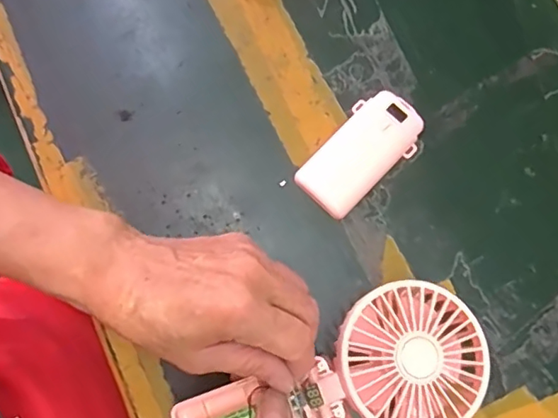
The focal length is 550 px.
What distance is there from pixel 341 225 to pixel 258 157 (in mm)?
75

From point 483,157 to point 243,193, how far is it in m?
0.172

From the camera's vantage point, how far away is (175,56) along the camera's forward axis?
0.392m

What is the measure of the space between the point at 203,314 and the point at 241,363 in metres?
0.046

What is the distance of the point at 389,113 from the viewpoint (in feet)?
1.224

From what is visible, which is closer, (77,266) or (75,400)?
(77,266)

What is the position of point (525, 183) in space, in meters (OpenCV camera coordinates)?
(0.175, -0.018, 0.385)

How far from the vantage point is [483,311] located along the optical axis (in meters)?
0.365

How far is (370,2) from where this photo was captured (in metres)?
0.405

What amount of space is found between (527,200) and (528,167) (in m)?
0.024

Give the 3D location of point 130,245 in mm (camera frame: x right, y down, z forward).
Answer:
(-78, 19, 294)

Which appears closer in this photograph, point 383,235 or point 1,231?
point 1,231

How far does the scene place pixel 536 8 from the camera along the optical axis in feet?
1.328

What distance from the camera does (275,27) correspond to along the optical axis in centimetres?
39.9

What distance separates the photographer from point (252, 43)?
39.5 cm

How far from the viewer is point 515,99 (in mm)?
393

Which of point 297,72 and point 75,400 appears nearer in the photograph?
point 75,400

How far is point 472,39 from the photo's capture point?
40.2cm

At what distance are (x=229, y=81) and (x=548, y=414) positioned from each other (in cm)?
30.9

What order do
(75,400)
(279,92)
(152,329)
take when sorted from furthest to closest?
1. (279,92)
2. (75,400)
3. (152,329)

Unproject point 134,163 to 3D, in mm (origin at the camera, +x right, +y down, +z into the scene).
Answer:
(-98, -31, 377)

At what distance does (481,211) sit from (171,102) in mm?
230

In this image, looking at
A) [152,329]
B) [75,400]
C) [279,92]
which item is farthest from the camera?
[279,92]
